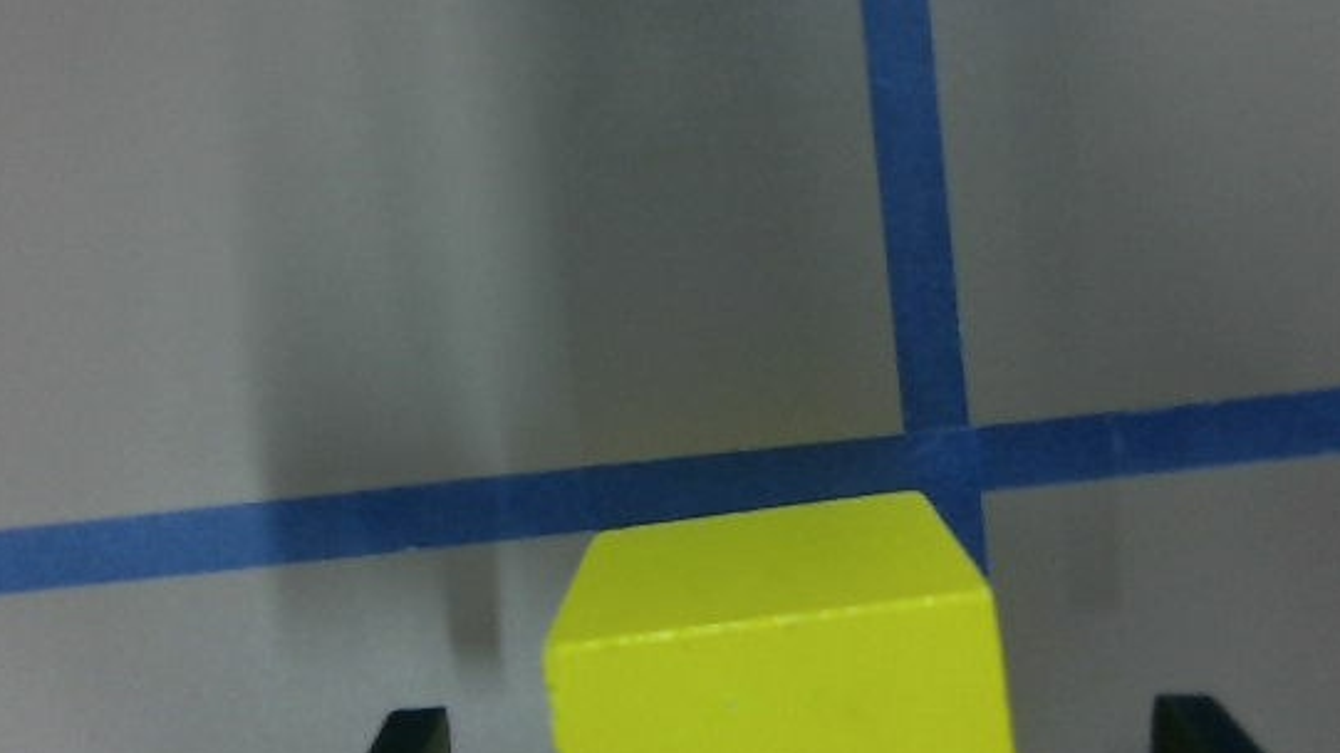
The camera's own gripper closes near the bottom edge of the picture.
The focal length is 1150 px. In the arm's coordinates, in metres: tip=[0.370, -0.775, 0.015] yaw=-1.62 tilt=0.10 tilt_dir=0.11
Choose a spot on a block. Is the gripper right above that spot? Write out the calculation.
Block: at (776, 709)
Going straight down, the gripper lands at: (794, 728)
Error right in the image ≈ -0.004 m
Error up in the image ≈ 0.016 m
Image right, in the arm's axes = (cos(yaw), sin(yaw)) = (cos(-1.62), sin(-1.62)) = (-0.049, -0.999)
Image up, in the arm's axes = (-sin(yaw), cos(yaw)) = (0.999, -0.049)
Move = error right * image right + error up * image up = -0.004 * (-0.049, -0.999) + 0.016 * (0.999, -0.049) = (0.016, 0.003) m
New position = tip + move = (0.370, -0.775) + (0.016, 0.003) = (0.386, -0.772) m
Distance to move = sqrt(0.016^2 + 0.003^2) = 0.016 m
Lined up (within 0.02 m)? 0.016 < 0.02, so yes
